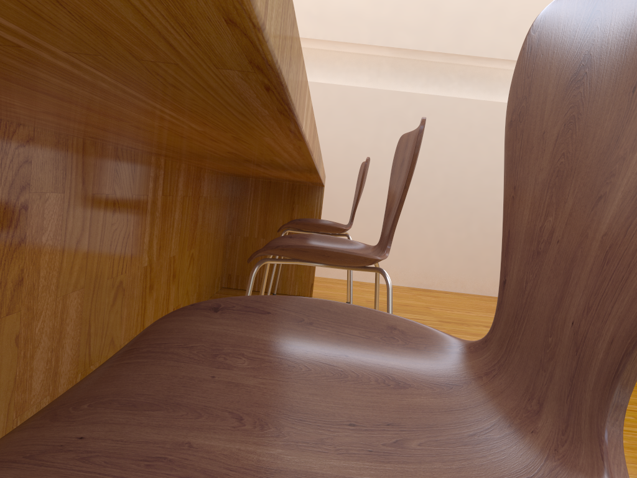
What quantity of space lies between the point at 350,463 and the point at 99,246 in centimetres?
104

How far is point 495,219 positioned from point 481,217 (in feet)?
0.30

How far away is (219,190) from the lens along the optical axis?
7.93ft

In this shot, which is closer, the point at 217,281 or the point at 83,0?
the point at 83,0

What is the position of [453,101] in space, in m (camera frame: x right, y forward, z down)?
(0.83, 3.41, -0.85)

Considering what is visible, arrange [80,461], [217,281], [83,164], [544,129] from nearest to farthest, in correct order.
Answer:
[80,461] → [544,129] → [83,164] → [217,281]

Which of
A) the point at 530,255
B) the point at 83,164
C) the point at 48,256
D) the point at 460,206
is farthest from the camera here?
the point at 460,206

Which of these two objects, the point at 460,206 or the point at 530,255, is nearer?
the point at 530,255

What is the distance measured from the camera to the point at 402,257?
3.49 meters

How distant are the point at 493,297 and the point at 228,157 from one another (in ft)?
8.95

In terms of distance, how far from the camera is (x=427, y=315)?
8.57 feet

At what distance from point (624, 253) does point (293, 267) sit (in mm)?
2484

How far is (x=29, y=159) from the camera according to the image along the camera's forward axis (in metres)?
0.88

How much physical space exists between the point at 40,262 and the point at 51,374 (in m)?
0.23

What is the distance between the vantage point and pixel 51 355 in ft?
3.38

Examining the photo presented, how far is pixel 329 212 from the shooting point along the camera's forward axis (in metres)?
3.48

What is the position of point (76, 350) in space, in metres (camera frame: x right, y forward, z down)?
(-0.50, 1.14, 0.23)

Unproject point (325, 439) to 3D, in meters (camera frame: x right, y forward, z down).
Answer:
(0.00, 0.31, 0.11)

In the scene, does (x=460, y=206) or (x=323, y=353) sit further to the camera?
(x=460, y=206)

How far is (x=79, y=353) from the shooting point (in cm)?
115

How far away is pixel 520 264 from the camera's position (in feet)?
1.32

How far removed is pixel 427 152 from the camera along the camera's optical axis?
11.3 ft

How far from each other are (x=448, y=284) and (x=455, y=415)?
127 inches
